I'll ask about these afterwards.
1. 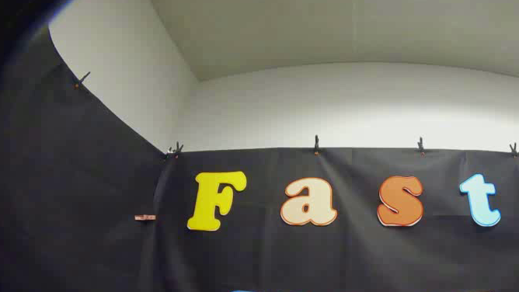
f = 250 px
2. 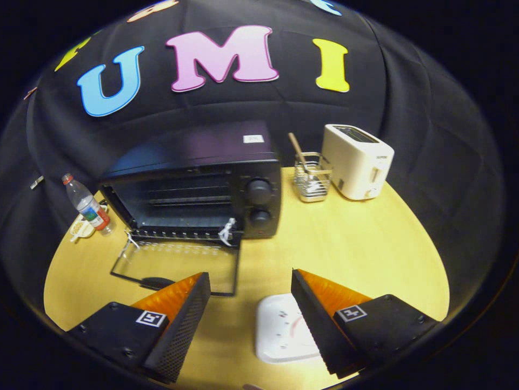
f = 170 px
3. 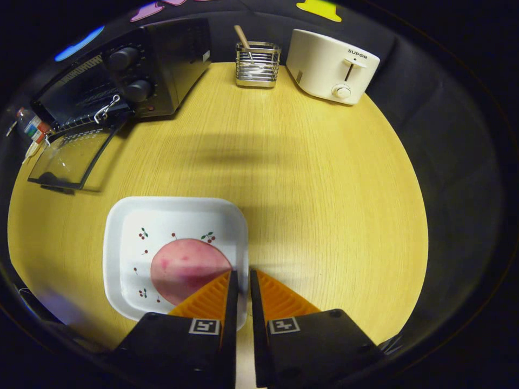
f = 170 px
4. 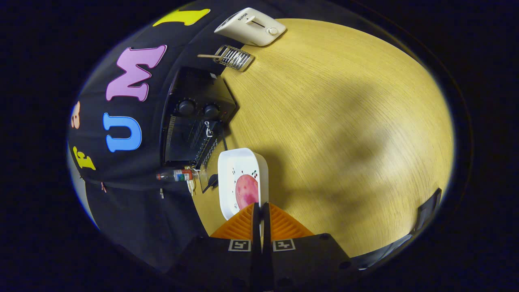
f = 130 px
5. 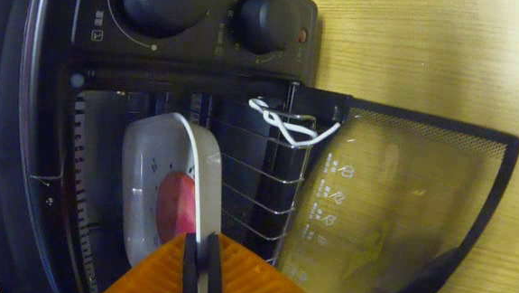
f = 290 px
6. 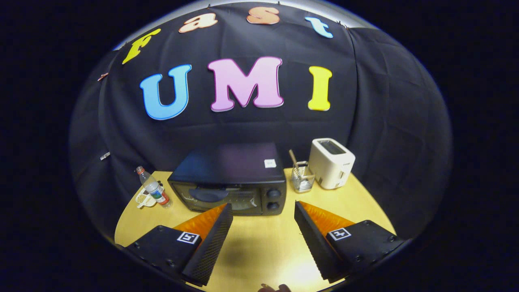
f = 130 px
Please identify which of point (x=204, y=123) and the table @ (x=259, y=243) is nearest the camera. The table @ (x=259, y=243)
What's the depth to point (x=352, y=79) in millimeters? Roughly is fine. 592 mm
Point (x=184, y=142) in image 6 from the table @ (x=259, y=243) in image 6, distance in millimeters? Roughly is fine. 694 mm
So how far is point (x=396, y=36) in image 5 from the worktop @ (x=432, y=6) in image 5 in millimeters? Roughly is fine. 42 mm
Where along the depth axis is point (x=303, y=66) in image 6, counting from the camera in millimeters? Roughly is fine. 543 mm
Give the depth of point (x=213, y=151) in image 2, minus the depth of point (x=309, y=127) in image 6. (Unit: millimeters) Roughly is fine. -471 mm
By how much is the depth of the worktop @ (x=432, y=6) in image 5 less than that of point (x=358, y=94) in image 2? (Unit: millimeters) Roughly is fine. 386 mm
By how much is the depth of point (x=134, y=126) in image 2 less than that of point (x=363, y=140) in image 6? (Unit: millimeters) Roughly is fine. 207 mm
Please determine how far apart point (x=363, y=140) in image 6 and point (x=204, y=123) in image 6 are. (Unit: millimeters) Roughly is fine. 1036 mm
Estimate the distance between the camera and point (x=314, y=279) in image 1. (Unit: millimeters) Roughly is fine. 759 mm
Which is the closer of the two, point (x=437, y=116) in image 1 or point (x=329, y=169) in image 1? Point (x=329, y=169) in image 1
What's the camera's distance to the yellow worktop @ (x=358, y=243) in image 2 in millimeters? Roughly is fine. 326 mm
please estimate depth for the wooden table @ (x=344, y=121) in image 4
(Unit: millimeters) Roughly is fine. 160 mm
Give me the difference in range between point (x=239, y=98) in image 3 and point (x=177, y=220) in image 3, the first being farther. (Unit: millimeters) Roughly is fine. 89 mm
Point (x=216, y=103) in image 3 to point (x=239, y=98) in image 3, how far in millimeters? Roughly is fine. 43 mm
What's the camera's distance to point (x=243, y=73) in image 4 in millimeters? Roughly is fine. 343 mm
